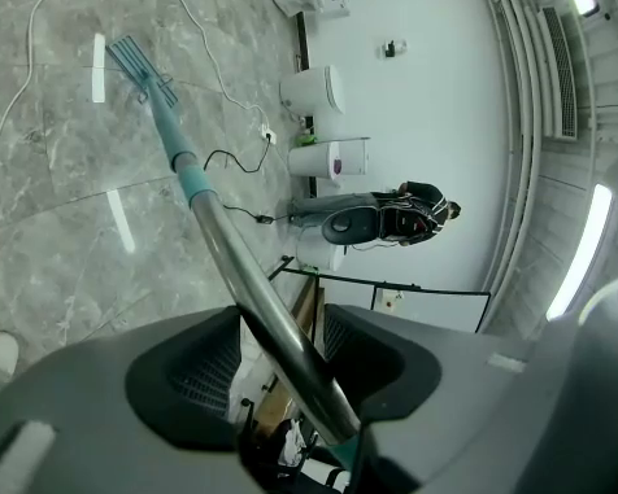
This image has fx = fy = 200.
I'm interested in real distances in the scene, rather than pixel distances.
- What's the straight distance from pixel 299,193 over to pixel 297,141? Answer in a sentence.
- The distance is about 0.55 m.
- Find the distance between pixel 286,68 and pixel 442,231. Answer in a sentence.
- I'd say 2.55 m.
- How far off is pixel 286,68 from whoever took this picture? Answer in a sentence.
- The depth is 1.38 m.
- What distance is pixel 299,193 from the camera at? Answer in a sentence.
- That's 2.06 m.
